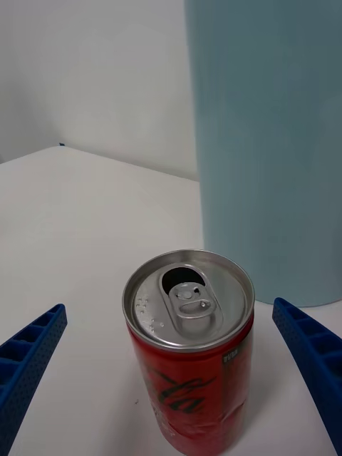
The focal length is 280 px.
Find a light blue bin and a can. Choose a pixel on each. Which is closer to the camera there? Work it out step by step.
Light blue bin: at (267, 100), depth ≈ 14.4 cm
Can: at (190, 331), depth ≈ 9.7 cm
Depths: 9.7 < 14.4
Closer: can
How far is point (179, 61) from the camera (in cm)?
36.4
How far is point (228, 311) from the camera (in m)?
0.102
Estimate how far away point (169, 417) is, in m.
0.124
